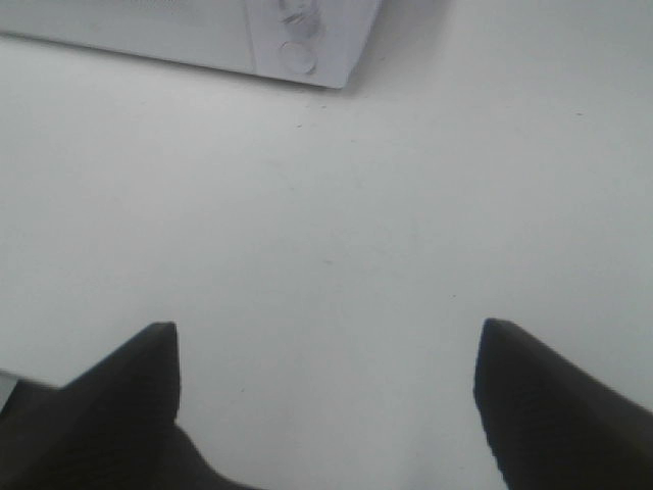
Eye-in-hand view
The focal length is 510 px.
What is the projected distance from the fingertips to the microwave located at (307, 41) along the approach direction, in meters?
About 0.387 meters.
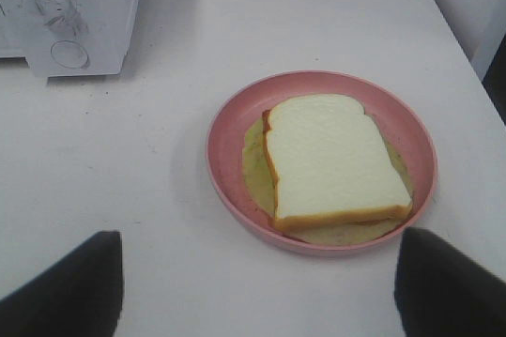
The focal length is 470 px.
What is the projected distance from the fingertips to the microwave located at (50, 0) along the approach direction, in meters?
About 0.345 meters.
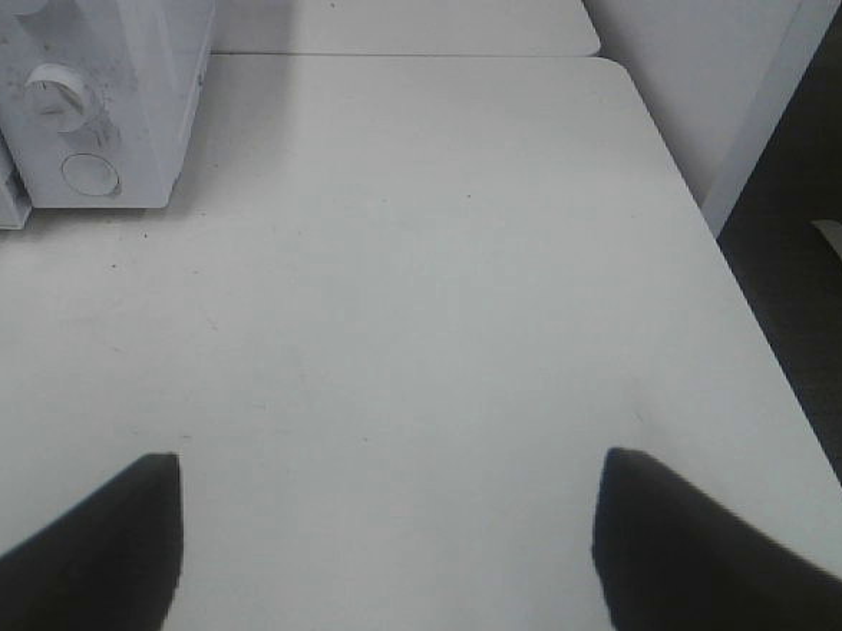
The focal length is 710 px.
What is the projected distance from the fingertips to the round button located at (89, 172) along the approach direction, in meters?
About 0.390 meters.
